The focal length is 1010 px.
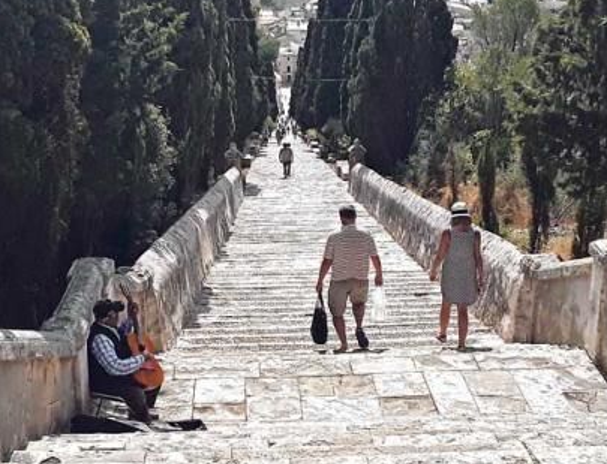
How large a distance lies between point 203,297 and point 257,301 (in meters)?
0.80

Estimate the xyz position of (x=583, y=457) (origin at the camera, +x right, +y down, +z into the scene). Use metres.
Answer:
(1.52, 1.23, 5.47)

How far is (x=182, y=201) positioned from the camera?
19182mm

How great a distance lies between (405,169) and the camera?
30.6m

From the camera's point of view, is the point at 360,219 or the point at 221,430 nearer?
the point at 221,430

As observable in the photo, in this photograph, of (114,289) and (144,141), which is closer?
(114,289)

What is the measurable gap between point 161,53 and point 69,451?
907cm

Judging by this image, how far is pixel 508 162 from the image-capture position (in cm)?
2512

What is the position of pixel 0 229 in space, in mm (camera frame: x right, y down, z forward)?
(-2920, -19, 9688)

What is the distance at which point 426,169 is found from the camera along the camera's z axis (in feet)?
93.6

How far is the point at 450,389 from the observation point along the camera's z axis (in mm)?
7992

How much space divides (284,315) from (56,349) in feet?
19.8

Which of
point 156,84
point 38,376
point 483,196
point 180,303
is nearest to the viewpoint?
point 38,376

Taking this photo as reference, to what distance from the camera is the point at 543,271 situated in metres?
9.99

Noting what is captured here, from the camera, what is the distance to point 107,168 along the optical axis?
440 inches

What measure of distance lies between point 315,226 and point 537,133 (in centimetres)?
744

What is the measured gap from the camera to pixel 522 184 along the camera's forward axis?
2471 centimetres

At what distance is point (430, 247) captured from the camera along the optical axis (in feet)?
51.8

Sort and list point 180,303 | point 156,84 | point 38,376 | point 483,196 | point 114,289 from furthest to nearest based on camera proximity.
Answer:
point 483,196, point 156,84, point 180,303, point 114,289, point 38,376

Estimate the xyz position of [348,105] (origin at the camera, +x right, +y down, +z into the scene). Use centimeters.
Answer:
(179, -505, 4109)

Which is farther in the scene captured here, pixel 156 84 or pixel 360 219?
pixel 360 219

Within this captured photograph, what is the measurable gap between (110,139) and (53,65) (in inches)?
80.9

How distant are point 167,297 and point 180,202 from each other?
8.33m
